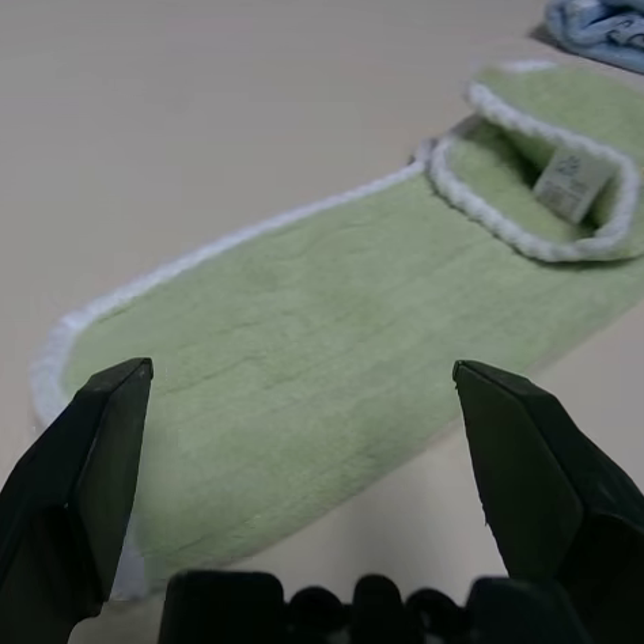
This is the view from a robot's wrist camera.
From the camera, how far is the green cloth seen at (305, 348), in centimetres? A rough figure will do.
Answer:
The estimated depth of the green cloth seen at (305, 348) from the camera is 20 cm.
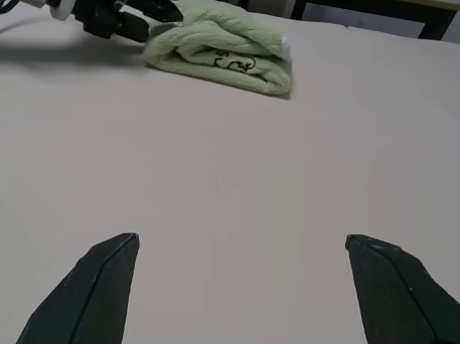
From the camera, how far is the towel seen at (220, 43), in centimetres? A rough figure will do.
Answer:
The estimated depth of the towel seen at (220, 43) from the camera is 43 cm.
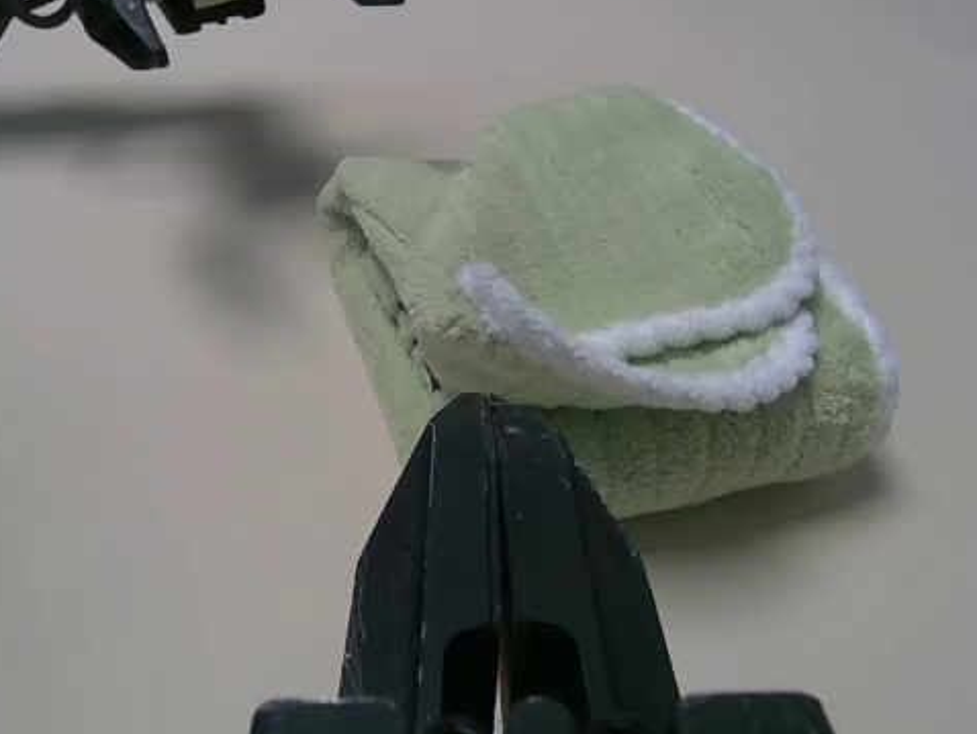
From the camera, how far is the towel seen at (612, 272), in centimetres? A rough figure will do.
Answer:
The estimated depth of the towel seen at (612, 272) from the camera is 20 cm.
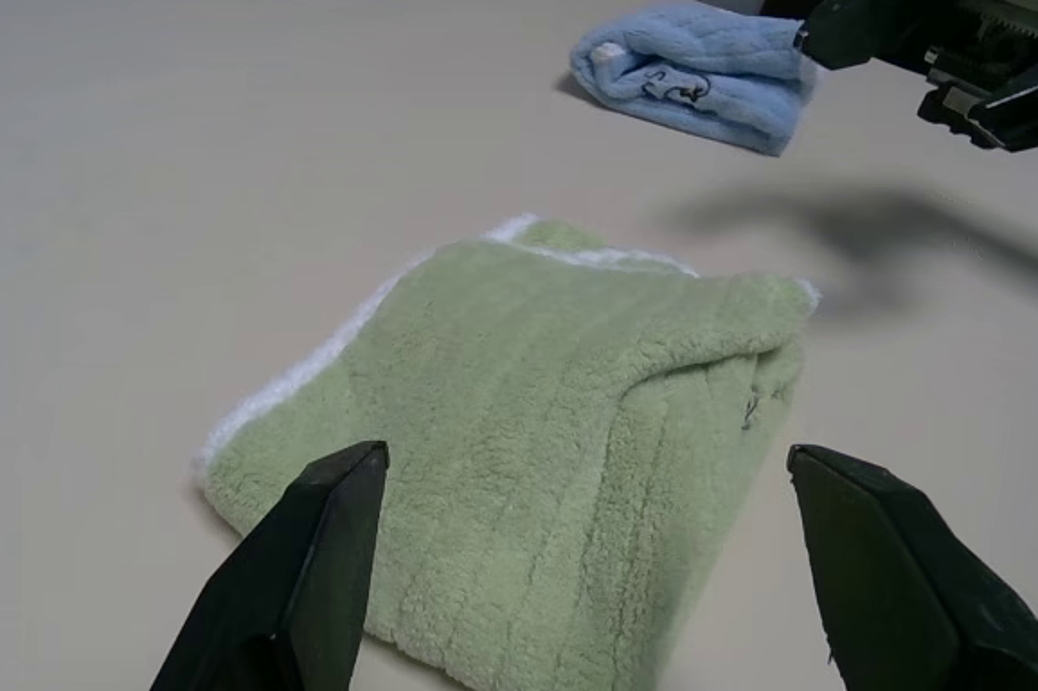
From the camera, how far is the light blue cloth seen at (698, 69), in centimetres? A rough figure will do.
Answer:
The estimated depth of the light blue cloth seen at (698, 69) from the camera is 45 cm.
